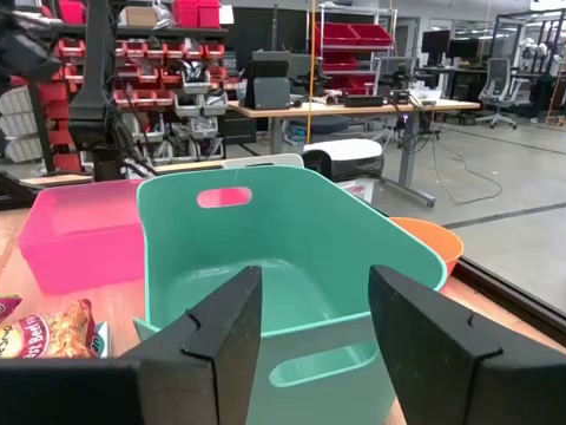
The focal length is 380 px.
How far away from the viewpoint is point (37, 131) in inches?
99.39

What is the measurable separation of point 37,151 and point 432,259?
3.05 metres

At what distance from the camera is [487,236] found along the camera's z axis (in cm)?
252.8

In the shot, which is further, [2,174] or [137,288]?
[2,174]

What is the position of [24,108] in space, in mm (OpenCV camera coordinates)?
(-1720, -693, 2490)

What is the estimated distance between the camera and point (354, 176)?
216.7 centimetres

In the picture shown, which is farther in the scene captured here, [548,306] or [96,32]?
[96,32]

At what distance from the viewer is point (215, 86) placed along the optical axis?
235.8 cm

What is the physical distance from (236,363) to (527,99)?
682.6 centimetres

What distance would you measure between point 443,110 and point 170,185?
2.80m

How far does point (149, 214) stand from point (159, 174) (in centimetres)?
38.5

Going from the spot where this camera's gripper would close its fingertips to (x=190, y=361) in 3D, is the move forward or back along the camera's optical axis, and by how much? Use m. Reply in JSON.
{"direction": "back", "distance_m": 0.054}

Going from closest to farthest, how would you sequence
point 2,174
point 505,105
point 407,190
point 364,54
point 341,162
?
1. point 2,174
2. point 341,162
3. point 407,190
4. point 364,54
5. point 505,105

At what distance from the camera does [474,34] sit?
526.3 cm

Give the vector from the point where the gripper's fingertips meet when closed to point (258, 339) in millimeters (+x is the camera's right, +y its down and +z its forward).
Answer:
(-15, 13, -13)

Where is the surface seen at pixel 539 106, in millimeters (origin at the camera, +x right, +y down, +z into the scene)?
(3798, -1563, 5652)

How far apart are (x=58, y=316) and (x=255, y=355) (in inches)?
10.74

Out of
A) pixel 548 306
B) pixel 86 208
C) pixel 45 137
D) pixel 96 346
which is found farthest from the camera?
pixel 45 137

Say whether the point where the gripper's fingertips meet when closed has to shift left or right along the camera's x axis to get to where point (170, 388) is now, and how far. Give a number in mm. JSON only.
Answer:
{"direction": "left", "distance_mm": 21}

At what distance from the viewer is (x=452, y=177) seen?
143.58 inches

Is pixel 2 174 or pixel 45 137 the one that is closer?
pixel 2 174

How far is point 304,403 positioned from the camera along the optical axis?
0.668 ft

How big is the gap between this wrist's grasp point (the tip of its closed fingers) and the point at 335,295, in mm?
268

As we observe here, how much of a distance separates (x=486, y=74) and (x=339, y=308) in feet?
20.45

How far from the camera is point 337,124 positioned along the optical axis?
3669 mm

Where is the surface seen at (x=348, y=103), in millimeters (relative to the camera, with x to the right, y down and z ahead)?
(461, -769, 2697)

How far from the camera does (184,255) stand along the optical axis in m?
0.42
